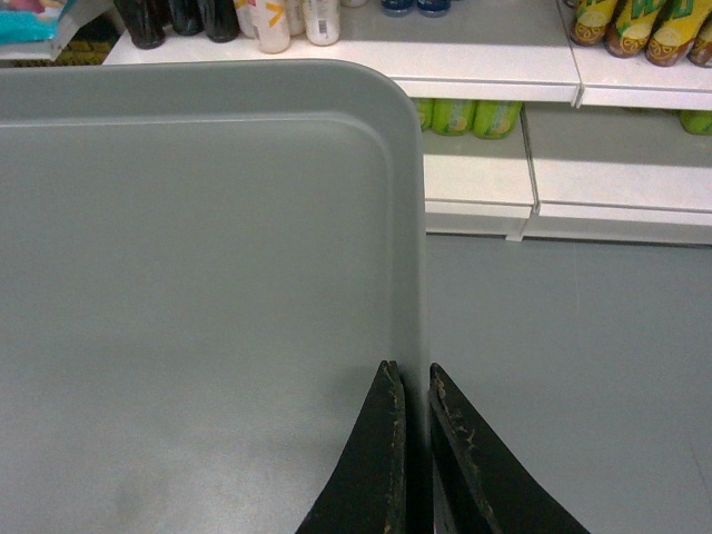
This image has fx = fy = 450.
(1) What depth would a depth sensor at the camera report for the surface at x=438, y=494? Roughly is fine.
Solution: 77 millimeters.
(2) In the actual world, the surface at x=42, y=158 is how far from the surface at x=438, y=494? Roughly is fine.
Solution: About 162 millimeters.
(3) Which one's nearer, the surface at x=59, y=478 or the surface at x=407, y=169?
Solution: That's the surface at x=59, y=478.
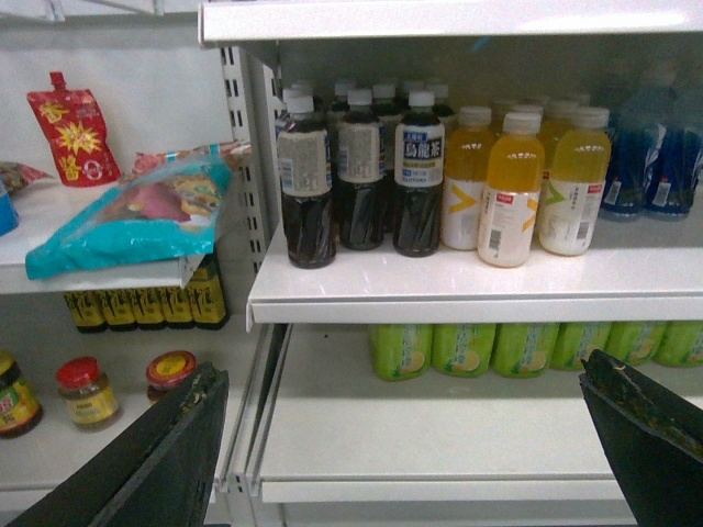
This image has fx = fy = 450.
(4) What depth would a depth sensor at the camera report for the surface at x=376, y=139? Roughly is fine.
Solution: 562 millimeters.
(5) In the actual world, the surface at x=376, y=139 is how far from the surface at x=525, y=302? Roughly is fine.
Solution: About 272 millimeters.
(6) Which one's nearer, the surface at x=525, y=302 or the surface at x=359, y=368?
Solution: That's the surface at x=525, y=302.
